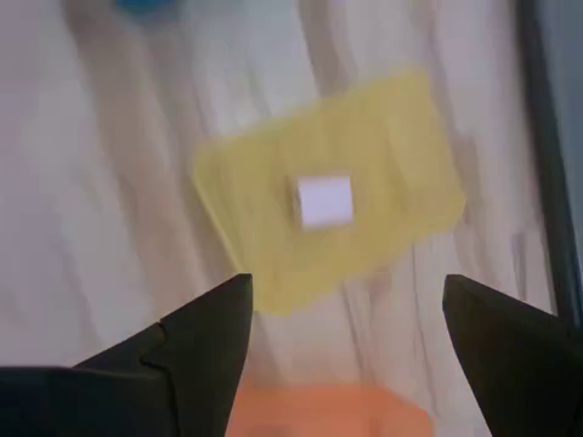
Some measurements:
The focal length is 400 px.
the small pale cube located at <326, 205> depth (from camera): 32cm
required jaw opening for the small pale cube located at <326, 205>: 4cm
